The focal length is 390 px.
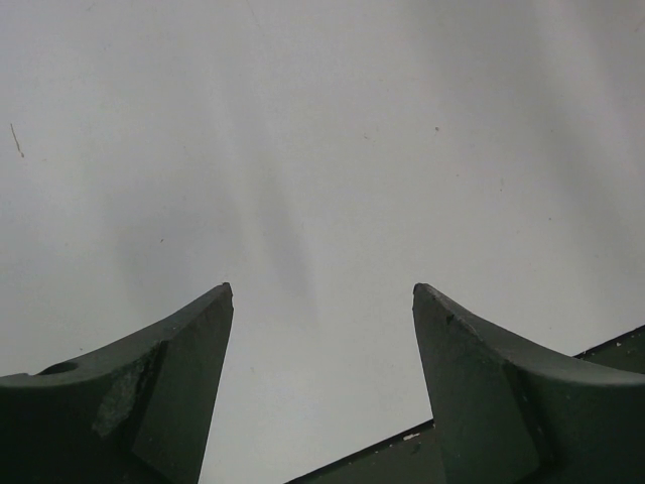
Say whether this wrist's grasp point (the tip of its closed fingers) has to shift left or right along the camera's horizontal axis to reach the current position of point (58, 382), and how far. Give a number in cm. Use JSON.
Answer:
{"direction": "left", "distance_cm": 4.0}

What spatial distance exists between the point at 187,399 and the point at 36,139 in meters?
0.285

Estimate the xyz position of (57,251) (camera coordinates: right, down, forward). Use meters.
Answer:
(-0.199, 0.005, 0.289)

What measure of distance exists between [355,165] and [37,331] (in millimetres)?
276

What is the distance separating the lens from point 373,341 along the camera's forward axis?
341 millimetres

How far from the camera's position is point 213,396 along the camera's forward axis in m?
0.123

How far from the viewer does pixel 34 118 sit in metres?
0.290

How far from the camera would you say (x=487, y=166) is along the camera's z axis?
373 mm

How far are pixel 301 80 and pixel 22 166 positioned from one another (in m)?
0.225

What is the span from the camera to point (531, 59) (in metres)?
0.389

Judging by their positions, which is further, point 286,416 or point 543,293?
point 543,293

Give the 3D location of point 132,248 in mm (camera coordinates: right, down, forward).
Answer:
(-149, 3, 301)

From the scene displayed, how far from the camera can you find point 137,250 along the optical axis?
0.989 feet

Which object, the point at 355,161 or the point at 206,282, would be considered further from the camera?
the point at 355,161

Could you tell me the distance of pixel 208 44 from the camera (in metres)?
0.320

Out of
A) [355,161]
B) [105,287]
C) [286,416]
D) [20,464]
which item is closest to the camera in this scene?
[20,464]

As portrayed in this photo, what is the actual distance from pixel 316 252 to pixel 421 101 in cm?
17.1

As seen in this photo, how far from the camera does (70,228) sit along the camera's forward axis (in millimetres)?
292

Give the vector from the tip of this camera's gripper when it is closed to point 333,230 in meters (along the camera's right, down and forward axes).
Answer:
(0.008, -0.030, 0.188)

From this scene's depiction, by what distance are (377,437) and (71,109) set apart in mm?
361

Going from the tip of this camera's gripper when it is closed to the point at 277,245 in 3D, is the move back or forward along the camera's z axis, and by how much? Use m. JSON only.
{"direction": "forward", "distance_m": 0.176}

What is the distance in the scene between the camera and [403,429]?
343 millimetres

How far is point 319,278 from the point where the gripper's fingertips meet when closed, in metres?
0.183

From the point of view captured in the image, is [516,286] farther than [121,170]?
Yes

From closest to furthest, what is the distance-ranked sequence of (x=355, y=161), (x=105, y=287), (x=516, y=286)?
(x=105, y=287)
(x=355, y=161)
(x=516, y=286)

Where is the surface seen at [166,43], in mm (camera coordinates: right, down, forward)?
(-128, -162, 313)

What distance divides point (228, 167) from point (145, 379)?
261mm
